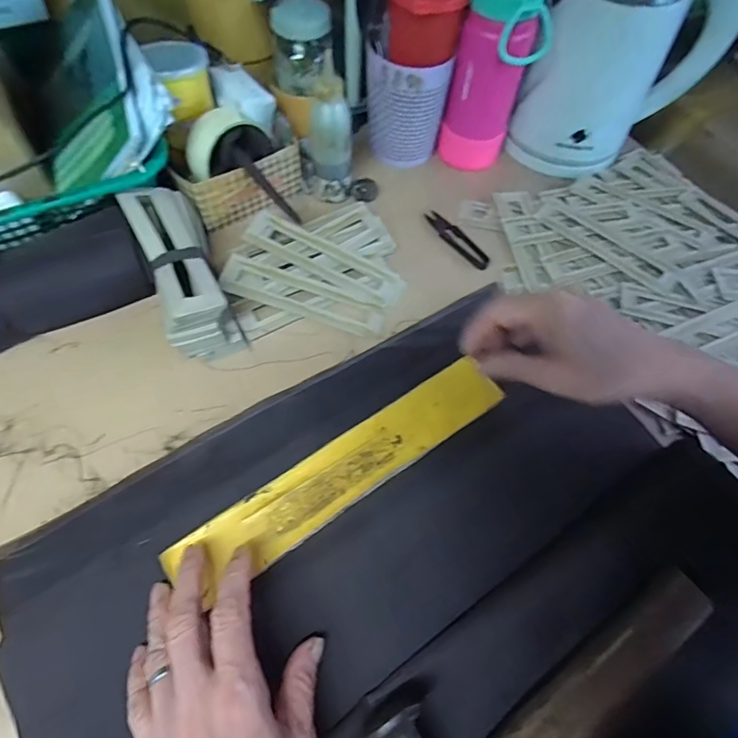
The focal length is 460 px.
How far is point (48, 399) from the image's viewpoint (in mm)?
391

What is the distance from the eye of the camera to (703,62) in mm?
496

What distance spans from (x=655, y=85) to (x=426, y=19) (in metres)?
0.286

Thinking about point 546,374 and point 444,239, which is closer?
point 546,374

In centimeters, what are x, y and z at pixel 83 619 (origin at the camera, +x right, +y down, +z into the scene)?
(-18.1, 15.9, 29.0)

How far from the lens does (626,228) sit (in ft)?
1.684

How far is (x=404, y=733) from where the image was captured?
0.807 feet

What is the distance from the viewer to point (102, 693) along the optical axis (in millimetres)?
274

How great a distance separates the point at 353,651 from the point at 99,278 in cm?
36.1

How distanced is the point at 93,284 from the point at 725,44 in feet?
2.204

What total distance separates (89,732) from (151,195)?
0.406 metres

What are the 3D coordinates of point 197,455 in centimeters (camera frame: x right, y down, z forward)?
(-13.1, 6.6, 35.0)

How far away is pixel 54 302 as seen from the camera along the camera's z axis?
1.292 ft

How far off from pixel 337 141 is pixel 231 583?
16.25 inches

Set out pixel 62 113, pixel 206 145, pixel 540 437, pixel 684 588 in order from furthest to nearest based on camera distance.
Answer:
pixel 62 113
pixel 206 145
pixel 540 437
pixel 684 588

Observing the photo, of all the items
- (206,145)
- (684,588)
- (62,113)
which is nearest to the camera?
(684,588)

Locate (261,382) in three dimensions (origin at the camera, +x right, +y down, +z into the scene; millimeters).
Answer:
(-95, 12, 405)

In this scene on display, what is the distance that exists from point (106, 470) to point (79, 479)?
0.019m

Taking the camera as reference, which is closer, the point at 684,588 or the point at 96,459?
the point at 684,588

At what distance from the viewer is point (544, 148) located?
21.61 inches

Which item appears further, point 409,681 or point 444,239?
point 444,239

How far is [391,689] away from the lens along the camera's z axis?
0.912 ft

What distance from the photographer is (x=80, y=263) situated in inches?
15.66
